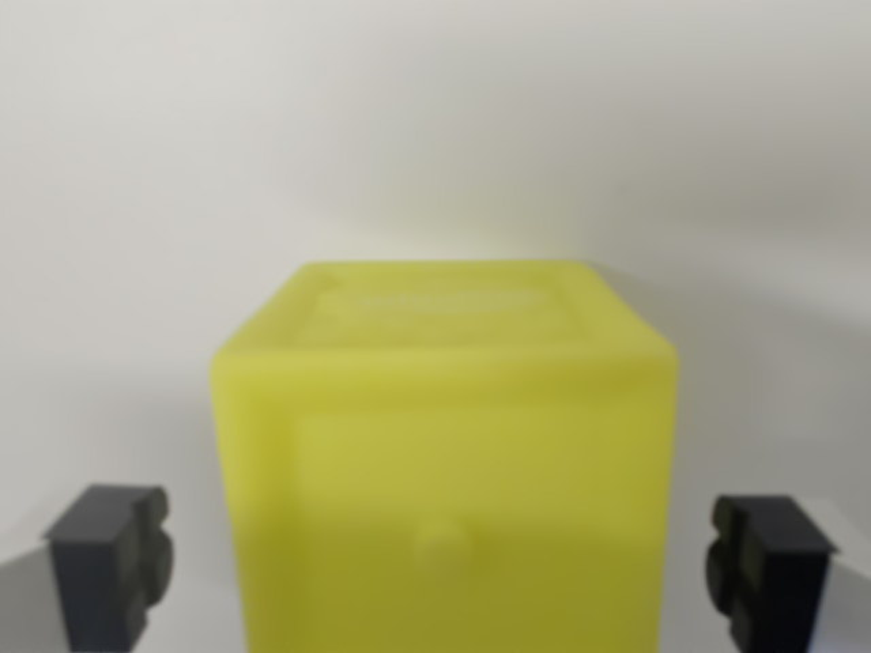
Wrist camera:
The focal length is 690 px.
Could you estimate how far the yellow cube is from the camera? About 8.1 centimeters from the camera.
